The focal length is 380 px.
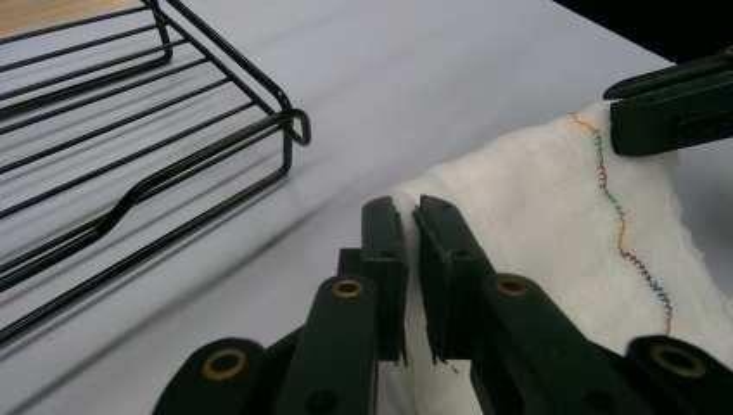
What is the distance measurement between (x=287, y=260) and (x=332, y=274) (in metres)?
0.020

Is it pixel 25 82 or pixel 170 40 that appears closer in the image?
pixel 25 82

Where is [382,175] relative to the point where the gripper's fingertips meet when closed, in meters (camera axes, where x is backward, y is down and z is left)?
(-0.076, -0.024, 0.002)

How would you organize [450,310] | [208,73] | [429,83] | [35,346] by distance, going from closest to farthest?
[450,310]
[35,346]
[208,73]
[429,83]

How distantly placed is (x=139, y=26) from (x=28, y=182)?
0.122 m

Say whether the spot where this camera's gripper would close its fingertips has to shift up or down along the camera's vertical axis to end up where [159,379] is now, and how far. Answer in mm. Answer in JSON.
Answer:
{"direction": "down", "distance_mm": 50}

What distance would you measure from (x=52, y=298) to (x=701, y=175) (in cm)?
33.0

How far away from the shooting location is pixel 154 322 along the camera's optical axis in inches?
5.26

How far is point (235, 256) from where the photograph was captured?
0.500ft

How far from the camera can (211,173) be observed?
0.572ft

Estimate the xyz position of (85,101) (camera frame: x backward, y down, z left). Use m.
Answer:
(-0.185, -0.053, 0.140)

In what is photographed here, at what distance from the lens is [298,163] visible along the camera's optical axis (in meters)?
0.186

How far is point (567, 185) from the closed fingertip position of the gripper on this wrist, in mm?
54

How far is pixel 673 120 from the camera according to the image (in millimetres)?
139

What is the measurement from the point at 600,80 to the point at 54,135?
335mm

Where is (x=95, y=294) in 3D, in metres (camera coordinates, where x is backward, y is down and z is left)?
(-0.136, 0.032, 0.099)

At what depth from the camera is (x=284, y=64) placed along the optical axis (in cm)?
22.9

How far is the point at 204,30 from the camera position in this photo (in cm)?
16.3

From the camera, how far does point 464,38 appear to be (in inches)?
10.90

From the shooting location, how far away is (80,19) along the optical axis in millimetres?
228

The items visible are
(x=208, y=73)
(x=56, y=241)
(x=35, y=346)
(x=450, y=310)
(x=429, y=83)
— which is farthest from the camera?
(x=429, y=83)

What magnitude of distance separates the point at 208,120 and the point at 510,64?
20.6cm

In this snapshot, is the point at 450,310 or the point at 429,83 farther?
the point at 429,83

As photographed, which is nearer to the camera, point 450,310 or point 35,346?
point 450,310

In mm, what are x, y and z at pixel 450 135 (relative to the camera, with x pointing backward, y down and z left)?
(-214, -41, -47)

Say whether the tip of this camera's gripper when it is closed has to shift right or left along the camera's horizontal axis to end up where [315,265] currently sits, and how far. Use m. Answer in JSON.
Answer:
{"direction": "left", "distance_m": 0.031}
